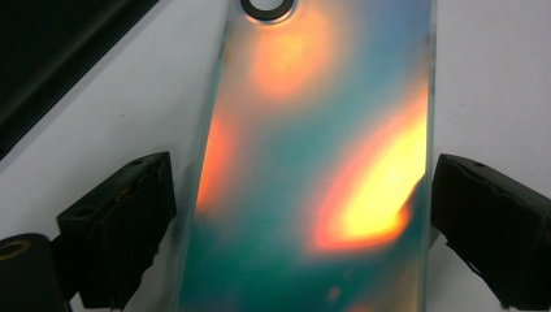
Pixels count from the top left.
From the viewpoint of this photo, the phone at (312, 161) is 9 cm away.
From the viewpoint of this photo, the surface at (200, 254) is 9 cm away.
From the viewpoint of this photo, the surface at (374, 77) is 10 cm away.
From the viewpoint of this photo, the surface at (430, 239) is 9 cm away.
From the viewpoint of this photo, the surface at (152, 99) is 10 cm away.
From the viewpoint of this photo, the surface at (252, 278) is 8 cm away.
